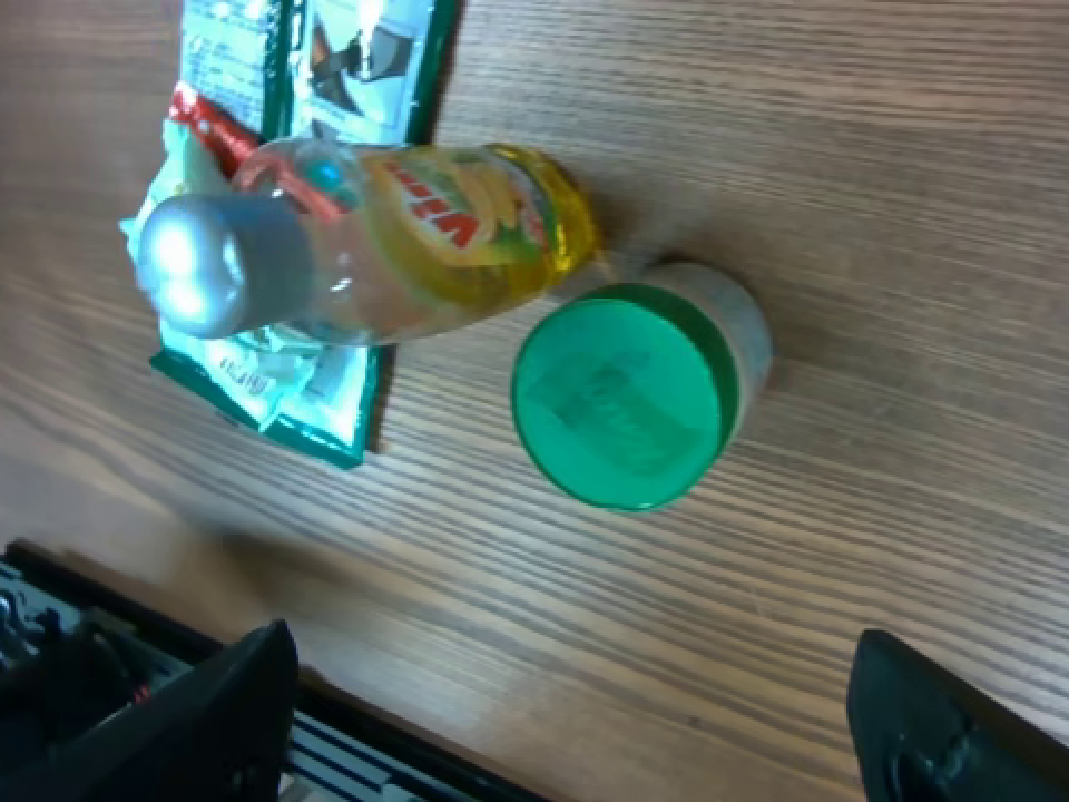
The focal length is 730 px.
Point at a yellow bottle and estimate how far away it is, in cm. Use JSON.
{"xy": [373, 246], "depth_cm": 18.0}
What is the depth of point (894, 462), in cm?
26.2
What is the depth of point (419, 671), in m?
0.401
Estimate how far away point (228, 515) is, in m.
0.431
